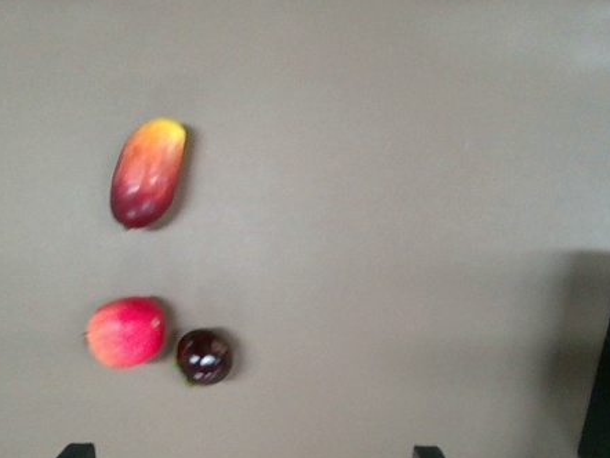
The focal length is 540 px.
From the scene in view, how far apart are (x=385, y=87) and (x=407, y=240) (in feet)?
0.53

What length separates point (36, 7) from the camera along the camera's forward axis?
616mm

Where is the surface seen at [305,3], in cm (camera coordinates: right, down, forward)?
(0.0, -23.8, 58.6)

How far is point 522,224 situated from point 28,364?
57.4 centimetres

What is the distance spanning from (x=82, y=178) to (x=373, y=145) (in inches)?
12.91

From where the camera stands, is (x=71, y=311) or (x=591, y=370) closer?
(x=591, y=370)

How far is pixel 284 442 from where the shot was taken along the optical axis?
1.877ft

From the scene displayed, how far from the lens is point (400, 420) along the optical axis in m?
0.56

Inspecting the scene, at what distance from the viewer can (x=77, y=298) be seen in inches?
23.65

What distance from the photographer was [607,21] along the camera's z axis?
55.6 centimetres

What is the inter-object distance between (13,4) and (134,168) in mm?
267

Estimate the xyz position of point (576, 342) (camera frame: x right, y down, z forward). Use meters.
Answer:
(0.278, 0.117, 0.548)

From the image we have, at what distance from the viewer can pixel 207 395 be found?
0.58 m

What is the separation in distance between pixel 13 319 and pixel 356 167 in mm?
433

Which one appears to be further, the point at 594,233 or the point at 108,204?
the point at 108,204

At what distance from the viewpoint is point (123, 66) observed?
1.981ft

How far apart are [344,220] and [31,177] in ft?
1.19

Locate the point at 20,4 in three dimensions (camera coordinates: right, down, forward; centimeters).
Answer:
(-32.7, -25.6, 61.9)

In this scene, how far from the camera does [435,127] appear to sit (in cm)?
56.9

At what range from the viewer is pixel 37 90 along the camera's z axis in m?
0.61
